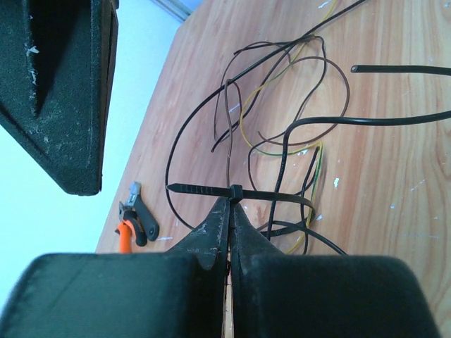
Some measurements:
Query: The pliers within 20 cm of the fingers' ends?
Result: No.
